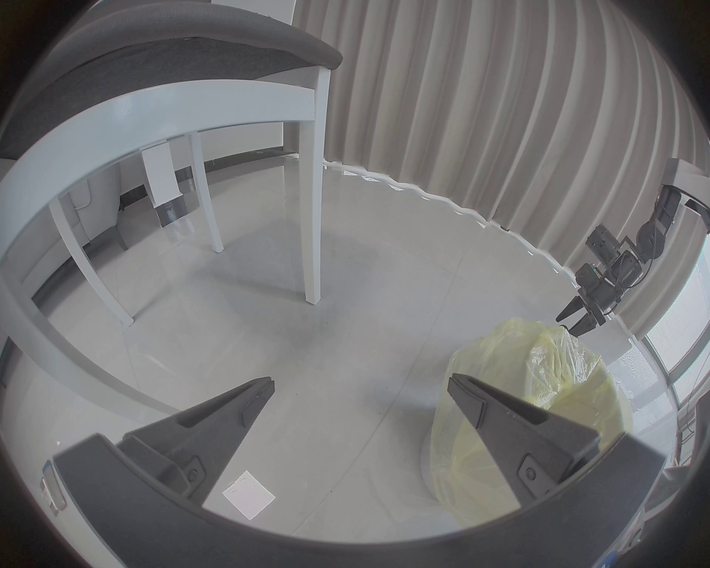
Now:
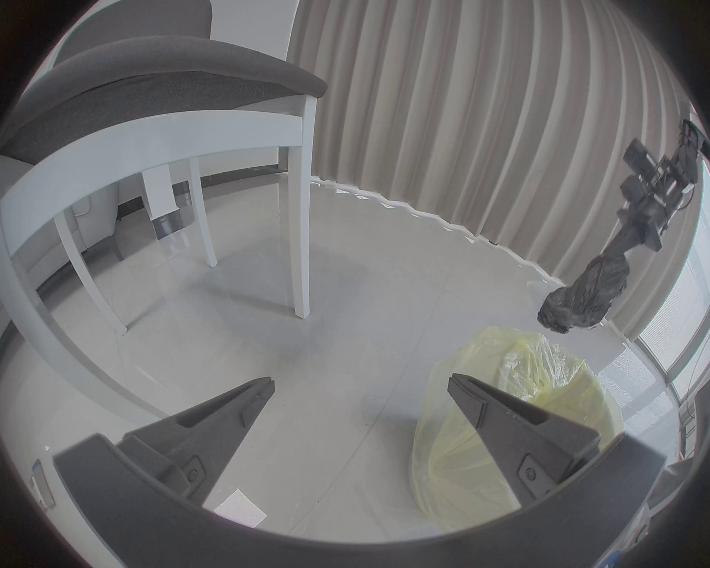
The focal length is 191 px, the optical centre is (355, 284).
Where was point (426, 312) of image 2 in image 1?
[438, 298]
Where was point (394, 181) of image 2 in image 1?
[403, 163]
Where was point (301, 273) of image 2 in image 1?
[312, 257]
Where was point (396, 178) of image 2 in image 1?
[405, 160]
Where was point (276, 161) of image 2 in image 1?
[281, 143]
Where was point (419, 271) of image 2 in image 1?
[431, 256]
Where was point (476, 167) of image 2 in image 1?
[489, 150]
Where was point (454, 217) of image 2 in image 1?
[465, 201]
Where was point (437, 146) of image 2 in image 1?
[449, 128]
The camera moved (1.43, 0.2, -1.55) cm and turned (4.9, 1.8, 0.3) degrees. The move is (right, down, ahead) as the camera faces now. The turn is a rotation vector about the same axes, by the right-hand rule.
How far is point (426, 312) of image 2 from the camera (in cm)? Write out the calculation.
Same point in image 1: (438, 298)
Lens distortion: small
Without the rotation = (438, 298) rotated by (-4.9, -1.8, -0.3) degrees = (432, 314)
Parallax in x = 432 − 426 = 6 px, too small to triangulate
Estimated depth ≈ 52.5 cm
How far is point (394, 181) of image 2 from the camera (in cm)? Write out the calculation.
Same point in image 1: (403, 163)
Lens distortion: too large to triangulate
Estimated depth ≈ 117.8 cm
